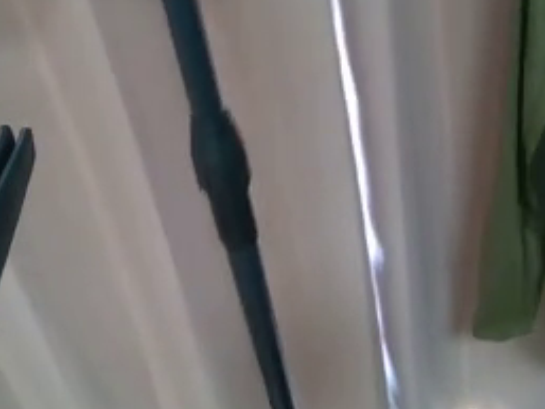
Query: Estimate depth: the point at 1,102. (in cm) A rough figure will do. Answer in JSON.
Result: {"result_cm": 65}
Query: Compare the depth of the point at 37,45 and the point at 100,399; which is closer to the camera? Answer in JSON.
Result: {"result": "point at 37,45"}
Query: What distance is there between the point at 37,45 and the point at 437,83? (in cm) A rough figure will do. Answer in JSON.
Result: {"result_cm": 41}
Query: Next: the point at 420,274 or the point at 437,83, which is closer to the camera? Answer in JSON.
Result: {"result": "point at 437,83"}
Query: how far apart the point at 344,367 and the point at 100,399
(in cm) A rough figure will do. Answer in JSON.
Result: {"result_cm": 33}
Query: What depth does the camera see the point at 433,354 at? (in cm) A rough figure will do. Answer in JSON.
Result: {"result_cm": 96}
Query: Quick one: depth of the point at 344,367? (in cm) A rough figure will do. Answer in JSON.
Result: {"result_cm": 94}
